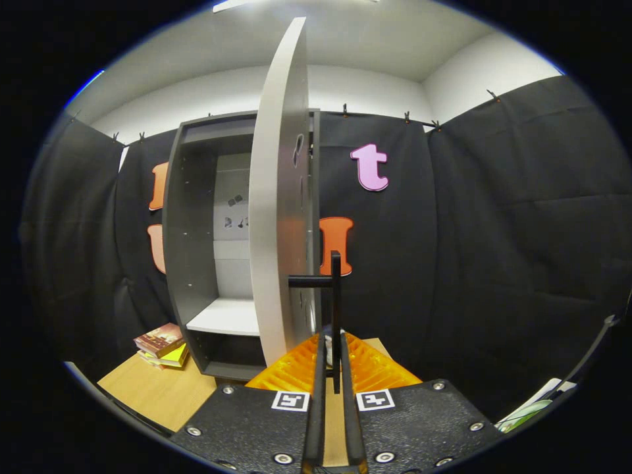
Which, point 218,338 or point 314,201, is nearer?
point 314,201

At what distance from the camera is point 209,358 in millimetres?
547

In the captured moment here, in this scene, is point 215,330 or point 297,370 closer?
point 297,370

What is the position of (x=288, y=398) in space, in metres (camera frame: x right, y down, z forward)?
(-0.012, 0.069, 0.058)

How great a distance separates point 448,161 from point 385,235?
605 millimetres

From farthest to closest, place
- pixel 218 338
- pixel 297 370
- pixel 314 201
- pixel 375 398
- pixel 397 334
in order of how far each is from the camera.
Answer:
1. pixel 397 334
2. pixel 218 338
3. pixel 314 201
4. pixel 297 370
5. pixel 375 398

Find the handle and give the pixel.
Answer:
[335, 309]

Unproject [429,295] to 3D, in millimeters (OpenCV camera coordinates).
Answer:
(592, 348, 981)

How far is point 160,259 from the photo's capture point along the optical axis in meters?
0.948

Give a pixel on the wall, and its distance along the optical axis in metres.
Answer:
(498, 250), 0.690 metres

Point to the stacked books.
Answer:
(162,345)

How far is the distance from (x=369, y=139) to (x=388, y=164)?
19.4 centimetres

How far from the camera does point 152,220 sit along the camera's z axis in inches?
37.26

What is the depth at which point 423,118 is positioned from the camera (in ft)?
3.455

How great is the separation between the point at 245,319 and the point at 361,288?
615mm

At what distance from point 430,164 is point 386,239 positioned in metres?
0.557

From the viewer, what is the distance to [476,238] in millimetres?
807

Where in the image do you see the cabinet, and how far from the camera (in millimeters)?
[195, 237], 605 millimeters

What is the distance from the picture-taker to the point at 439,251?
99.4 centimetres

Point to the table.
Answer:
[156,392]

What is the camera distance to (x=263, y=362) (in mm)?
570

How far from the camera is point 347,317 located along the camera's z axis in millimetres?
990
